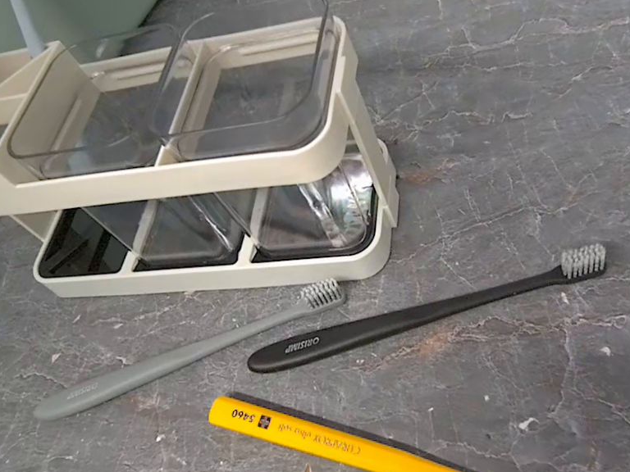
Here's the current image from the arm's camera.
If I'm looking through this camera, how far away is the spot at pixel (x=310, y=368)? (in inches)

approx. 11.2 in

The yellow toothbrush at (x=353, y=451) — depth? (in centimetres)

approx. 24.8 cm

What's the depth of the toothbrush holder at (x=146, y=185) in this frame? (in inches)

approx. 10.3 in

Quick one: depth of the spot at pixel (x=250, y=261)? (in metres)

approx. 0.313 m

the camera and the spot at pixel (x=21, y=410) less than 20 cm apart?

no

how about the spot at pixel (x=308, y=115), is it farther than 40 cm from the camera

no

